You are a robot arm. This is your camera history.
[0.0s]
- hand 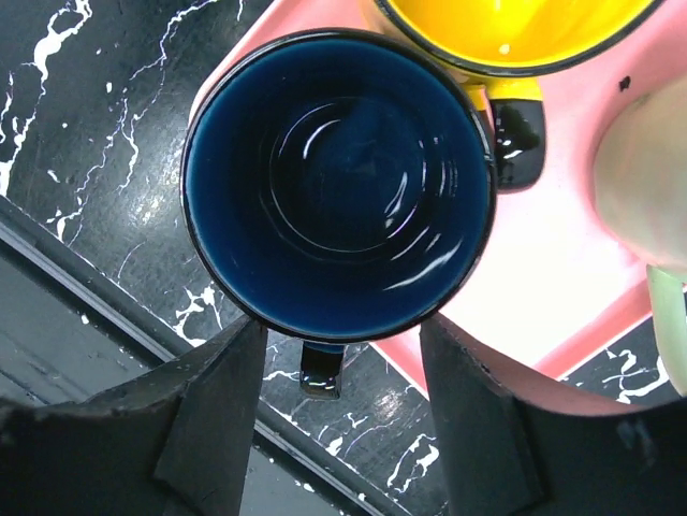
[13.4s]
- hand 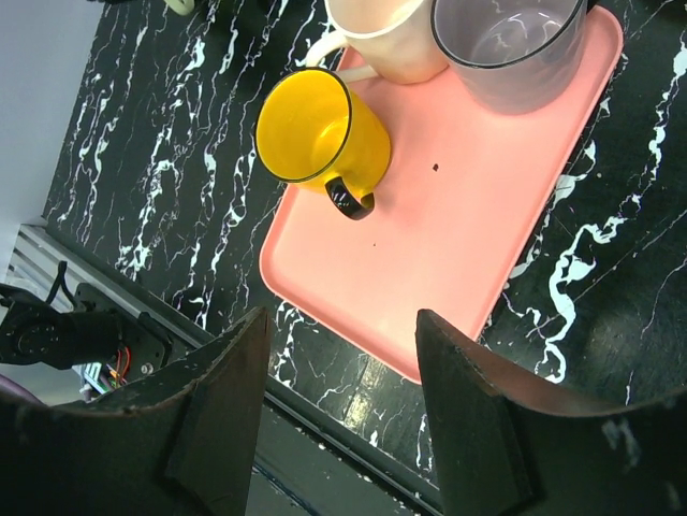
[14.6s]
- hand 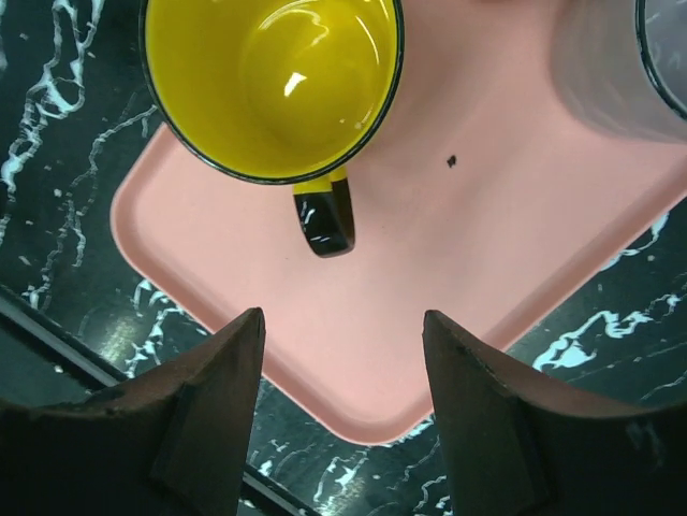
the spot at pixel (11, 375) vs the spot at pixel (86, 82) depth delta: 59 millimetres
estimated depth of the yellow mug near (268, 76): 210 millimetres
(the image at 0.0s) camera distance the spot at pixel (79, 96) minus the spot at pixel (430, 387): 65 millimetres
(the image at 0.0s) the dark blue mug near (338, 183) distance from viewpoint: 173 millimetres
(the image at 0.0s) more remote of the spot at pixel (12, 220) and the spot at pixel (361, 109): the spot at pixel (12, 220)
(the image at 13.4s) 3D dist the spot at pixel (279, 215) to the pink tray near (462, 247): 179 millimetres
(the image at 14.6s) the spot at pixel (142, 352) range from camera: 276 millimetres
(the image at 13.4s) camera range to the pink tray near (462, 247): 335 millimetres
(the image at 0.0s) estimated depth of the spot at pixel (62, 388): 241 millimetres
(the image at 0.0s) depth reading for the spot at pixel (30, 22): 187 millimetres
